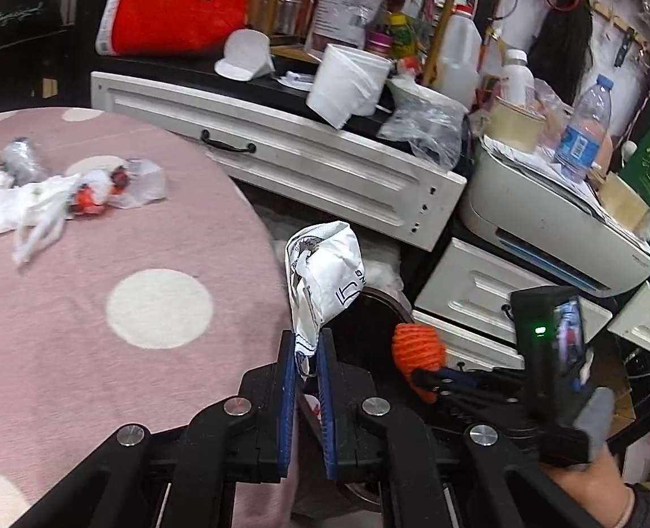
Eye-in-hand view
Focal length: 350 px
<question>Where along the depth axis is the surface at (195,136), counting from the camera, in cm?</question>
<answer>57.3</answer>
<question>Please tell me whether the surface at (145,479) or the surface at (230,64) is farther from the camera.</question>
<answer>surface at (230,64)</answer>
<question>How far off is the surface at (195,136) from the surface at (230,64), in cm?</question>
<answer>15.1</answer>
<question>Between the surface at (569,168) and the surface at (139,242), which is at greater depth?</question>
<answer>surface at (569,168)</answer>
<question>Camera distance of the surface at (233,118), in cm?</question>
<answer>53.9</answer>
<question>Work out how far the surface at (503,231) is from the camera's viewpoint. [cm]</question>
<answer>53.1</answer>
